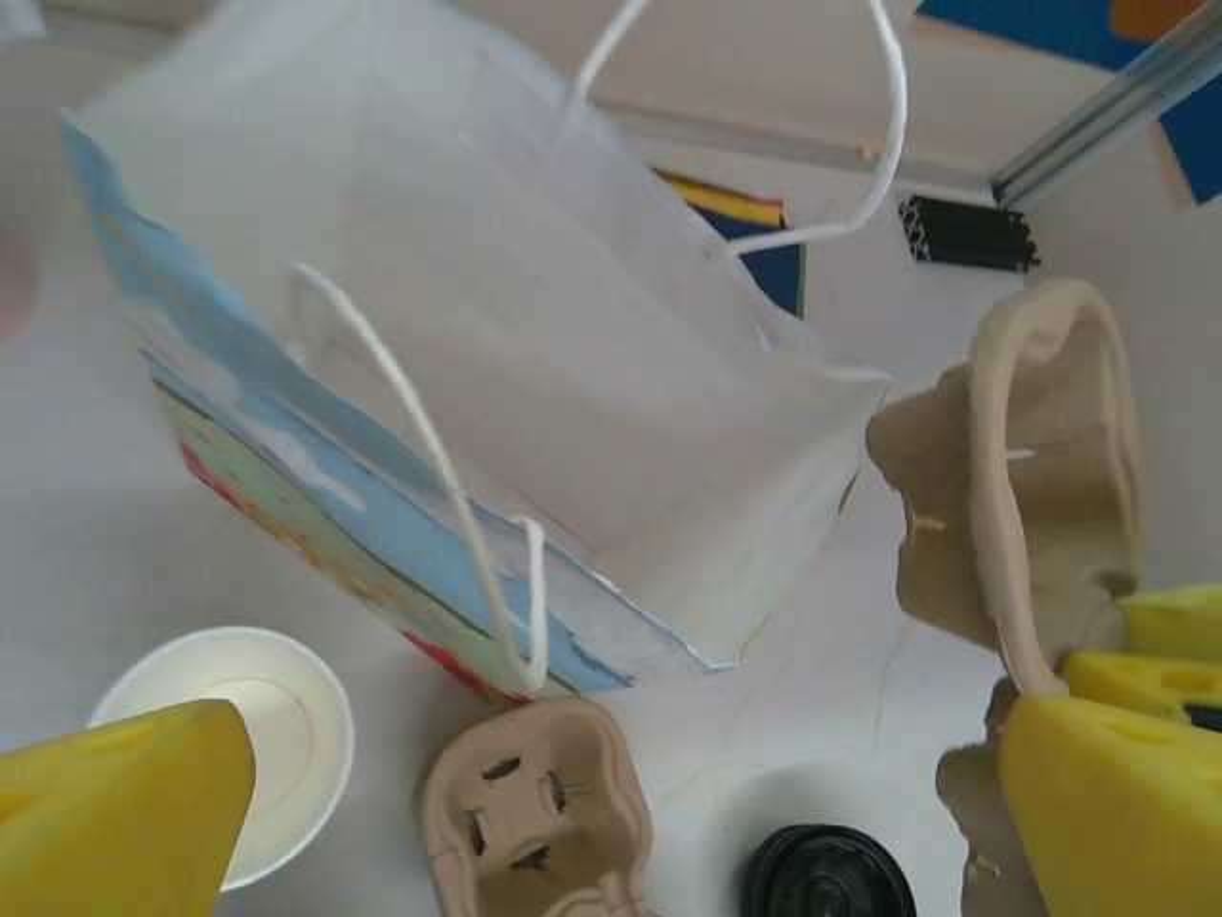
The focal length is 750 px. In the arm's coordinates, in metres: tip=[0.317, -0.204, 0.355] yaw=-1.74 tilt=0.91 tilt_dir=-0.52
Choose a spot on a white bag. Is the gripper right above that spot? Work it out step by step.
White bag: pixel (252, 125)
Going straight down, the gripper lands at: (357, 761)
Error right in the image ≈ -0.074 m
Error up in the image ≈ 0.180 m
Image right, in the arm's axes = (cos(yaw), sin(yaw)) = (cos(-1.74), sin(-1.74)) = (-0.168, -0.986)
Image up, in the arm's axes = (-sin(yaw), cos(yaw)) = (0.986, -0.168)
Move = error right × image right + error up × image up = -0.074 × (-0.168, -0.986) + 0.180 × (0.986, -0.168) = (0.190, 0.043) m
New position = tip + move = (0.317, -0.204) + (0.190, 0.043) = (0.507, -0.161) m
Length of the move = √(0.190² + 0.043²) = 0.195 m
Lined up (within 0.02 m)? 0.195 ≥ 0.02, so no
